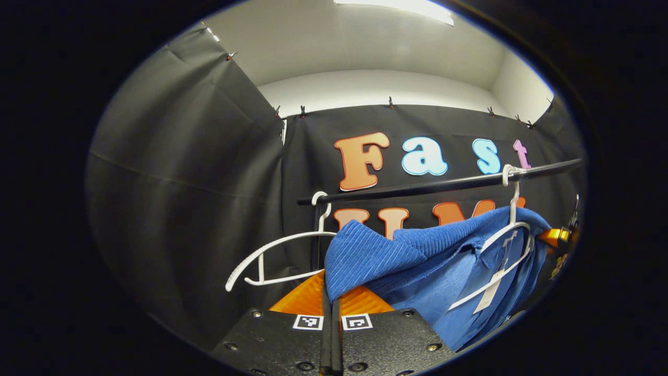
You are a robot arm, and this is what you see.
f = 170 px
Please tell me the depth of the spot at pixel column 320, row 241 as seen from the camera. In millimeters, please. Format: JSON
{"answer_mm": 323}
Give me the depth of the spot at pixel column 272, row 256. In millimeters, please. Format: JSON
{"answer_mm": 634}
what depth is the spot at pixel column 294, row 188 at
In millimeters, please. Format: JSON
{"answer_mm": 818}
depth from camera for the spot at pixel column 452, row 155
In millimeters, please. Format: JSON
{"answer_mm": 637}
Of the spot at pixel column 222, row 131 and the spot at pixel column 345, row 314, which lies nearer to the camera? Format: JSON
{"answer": "spot at pixel column 345, row 314"}
